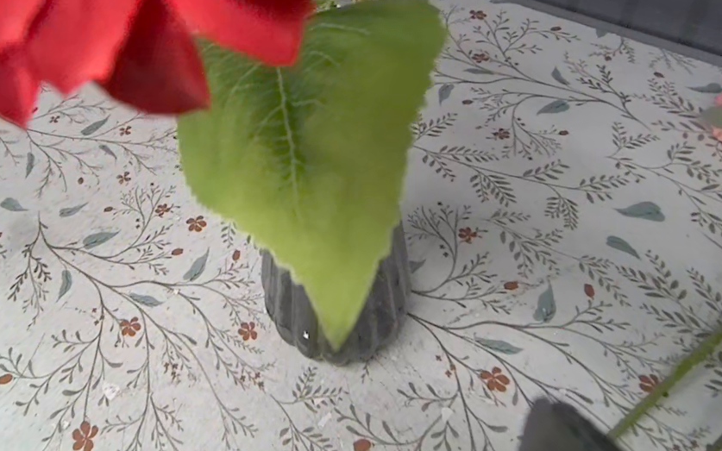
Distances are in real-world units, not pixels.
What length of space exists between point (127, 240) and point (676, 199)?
0.438 metres

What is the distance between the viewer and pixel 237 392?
0.404m

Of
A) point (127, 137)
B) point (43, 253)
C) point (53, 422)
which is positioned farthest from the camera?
point (127, 137)

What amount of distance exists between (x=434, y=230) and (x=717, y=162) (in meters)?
0.238

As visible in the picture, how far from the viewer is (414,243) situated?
0.477 metres

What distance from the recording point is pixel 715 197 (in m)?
0.509

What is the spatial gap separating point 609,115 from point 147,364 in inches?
17.35

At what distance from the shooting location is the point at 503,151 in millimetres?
536

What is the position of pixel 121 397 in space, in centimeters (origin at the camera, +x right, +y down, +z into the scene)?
(-16.5, 10.7, 39.8)

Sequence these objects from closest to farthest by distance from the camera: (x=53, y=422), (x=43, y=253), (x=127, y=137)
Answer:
(x=53, y=422), (x=43, y=253), (x=127, y=137)

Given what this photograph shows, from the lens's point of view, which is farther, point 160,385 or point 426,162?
point 426,162

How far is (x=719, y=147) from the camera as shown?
54.0 cm

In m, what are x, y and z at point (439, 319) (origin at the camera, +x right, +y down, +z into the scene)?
(0.049, 0.057, 0.440)

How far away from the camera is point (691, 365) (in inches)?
16.33

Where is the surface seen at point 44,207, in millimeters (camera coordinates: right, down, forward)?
(-289, -13, 495)

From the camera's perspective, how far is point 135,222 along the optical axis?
19.10 inches

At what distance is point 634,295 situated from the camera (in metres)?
0.457

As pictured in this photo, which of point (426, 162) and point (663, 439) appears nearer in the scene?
point (663, 439)

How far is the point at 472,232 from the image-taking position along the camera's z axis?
48.4 cm

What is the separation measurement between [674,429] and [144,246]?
1.219 feet

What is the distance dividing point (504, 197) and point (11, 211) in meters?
0.431

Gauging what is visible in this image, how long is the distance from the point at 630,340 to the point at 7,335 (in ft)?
1.436

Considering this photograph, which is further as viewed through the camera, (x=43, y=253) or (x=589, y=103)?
(x=589, y=103)
